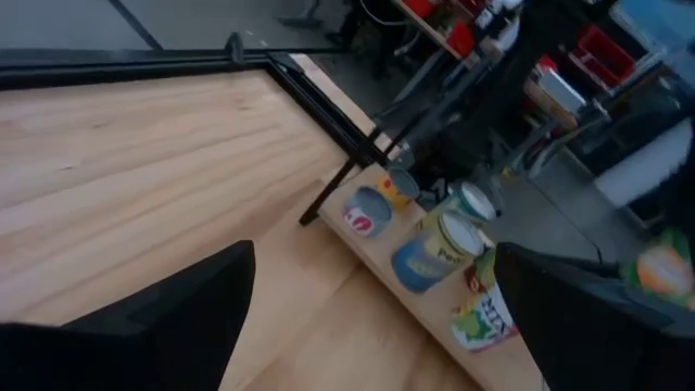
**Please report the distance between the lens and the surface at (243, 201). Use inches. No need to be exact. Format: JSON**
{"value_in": 18}

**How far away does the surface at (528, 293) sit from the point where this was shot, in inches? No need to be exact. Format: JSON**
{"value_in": 4}

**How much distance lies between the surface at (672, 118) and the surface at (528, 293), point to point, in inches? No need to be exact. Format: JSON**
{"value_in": 221}

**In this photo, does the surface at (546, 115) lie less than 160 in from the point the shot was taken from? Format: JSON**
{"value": true}

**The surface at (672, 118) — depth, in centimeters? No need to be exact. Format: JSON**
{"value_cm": 412}

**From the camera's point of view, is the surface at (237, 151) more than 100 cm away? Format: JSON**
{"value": false}

